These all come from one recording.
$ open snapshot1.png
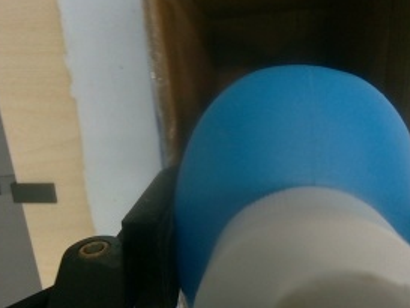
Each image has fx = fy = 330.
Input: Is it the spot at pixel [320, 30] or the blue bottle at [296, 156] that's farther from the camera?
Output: spot at pixel [320, 30]
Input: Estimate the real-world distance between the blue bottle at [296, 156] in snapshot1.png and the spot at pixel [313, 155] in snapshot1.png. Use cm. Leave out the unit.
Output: 0.4
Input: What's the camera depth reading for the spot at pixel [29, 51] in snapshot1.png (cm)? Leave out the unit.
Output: 31.6
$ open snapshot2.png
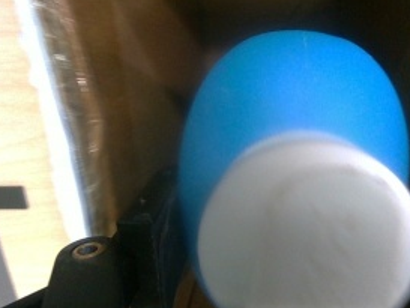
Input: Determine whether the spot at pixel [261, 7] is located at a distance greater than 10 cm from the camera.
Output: yes
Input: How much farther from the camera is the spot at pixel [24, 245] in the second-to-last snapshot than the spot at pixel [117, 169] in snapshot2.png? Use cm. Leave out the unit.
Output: 103.9
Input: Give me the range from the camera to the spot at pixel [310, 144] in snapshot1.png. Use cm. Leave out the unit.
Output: 7.1
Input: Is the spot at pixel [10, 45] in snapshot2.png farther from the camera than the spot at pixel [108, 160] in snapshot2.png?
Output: yes
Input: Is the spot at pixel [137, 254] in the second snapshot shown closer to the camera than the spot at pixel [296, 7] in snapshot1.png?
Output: yes
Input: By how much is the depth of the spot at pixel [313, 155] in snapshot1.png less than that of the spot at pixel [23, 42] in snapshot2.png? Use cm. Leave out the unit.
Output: 19.3
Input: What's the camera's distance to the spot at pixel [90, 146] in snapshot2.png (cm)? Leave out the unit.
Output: 8.2
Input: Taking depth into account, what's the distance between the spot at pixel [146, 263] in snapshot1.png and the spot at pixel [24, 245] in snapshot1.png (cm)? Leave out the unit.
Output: 122.0
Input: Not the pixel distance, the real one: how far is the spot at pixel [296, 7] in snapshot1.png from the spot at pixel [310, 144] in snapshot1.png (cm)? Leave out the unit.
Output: 21.3
